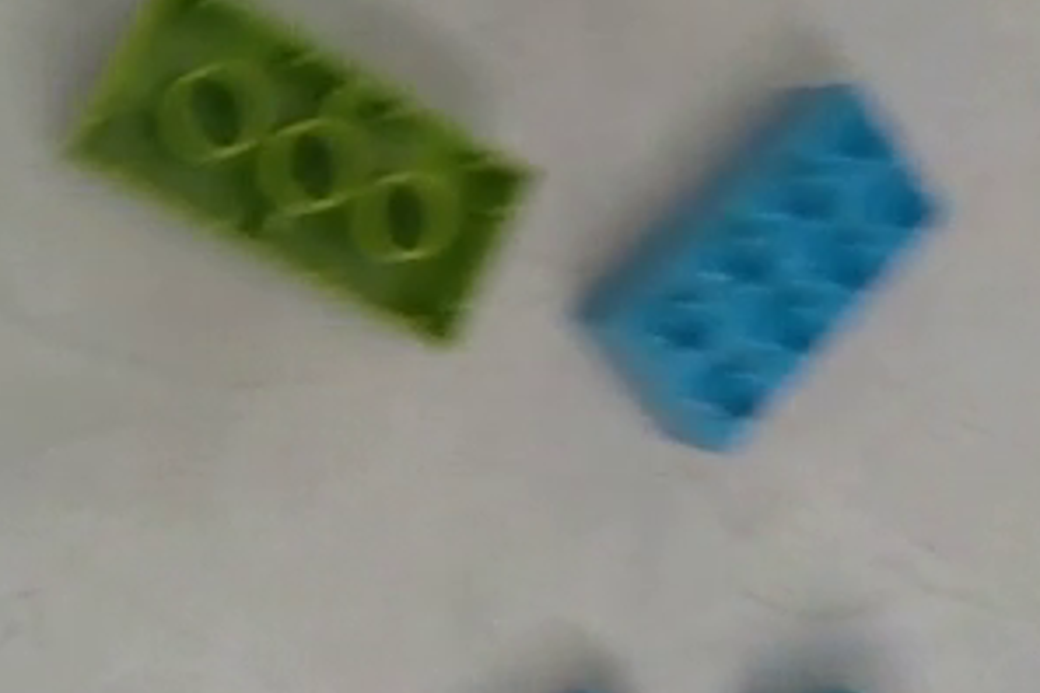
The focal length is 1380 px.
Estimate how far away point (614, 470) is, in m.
0.248
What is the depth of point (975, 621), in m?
0.285
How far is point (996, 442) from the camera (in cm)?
28.5
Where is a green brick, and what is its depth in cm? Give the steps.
Location: (222, 110)
Edge pixels: (114, 53), (495, 245)
Apparent size = sqrt((495 - 114)**2 + (245 - 53)**2) = 427 px
Physical size ~ 6.3 cm
Depth = focal length * physical size / apparent size = 1380 * 6.3 / 427 = 20.4 cm
